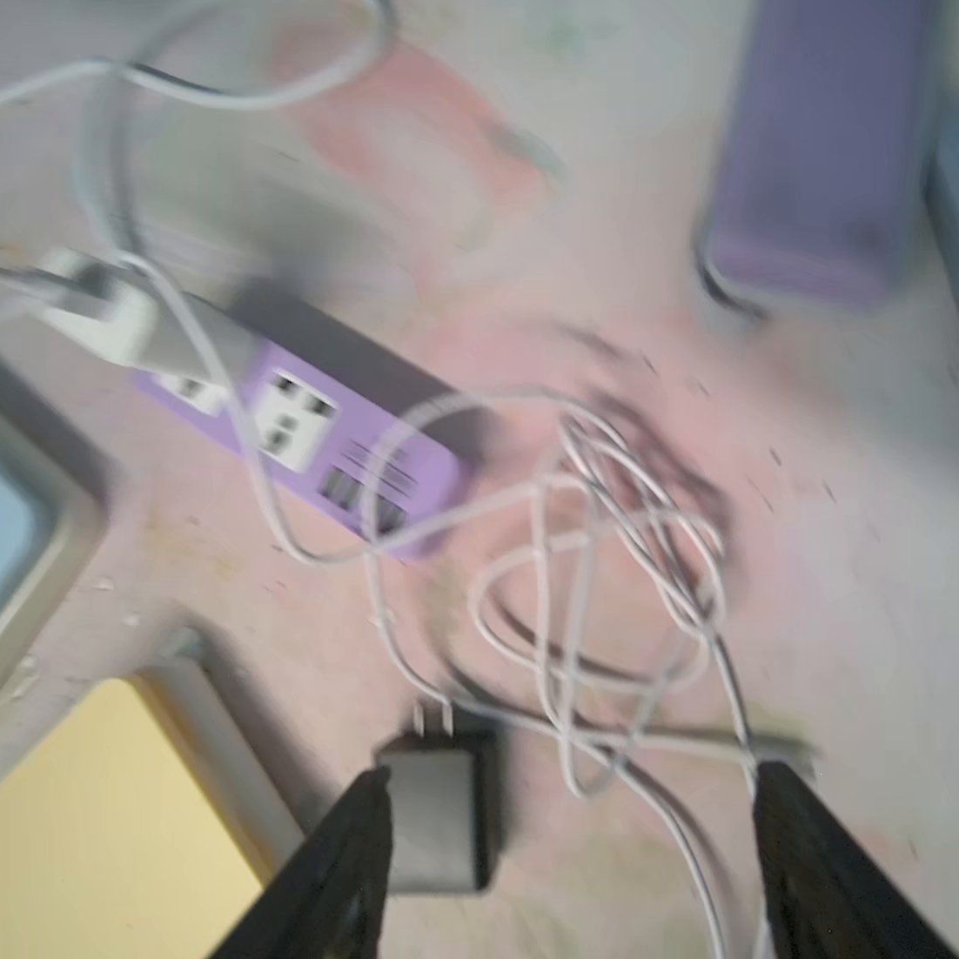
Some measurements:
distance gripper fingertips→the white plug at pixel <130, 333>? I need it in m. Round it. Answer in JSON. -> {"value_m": 0.21}
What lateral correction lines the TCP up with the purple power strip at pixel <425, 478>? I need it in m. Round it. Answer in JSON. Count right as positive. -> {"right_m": -0.06}
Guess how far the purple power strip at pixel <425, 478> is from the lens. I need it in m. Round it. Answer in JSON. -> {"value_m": 0.25}
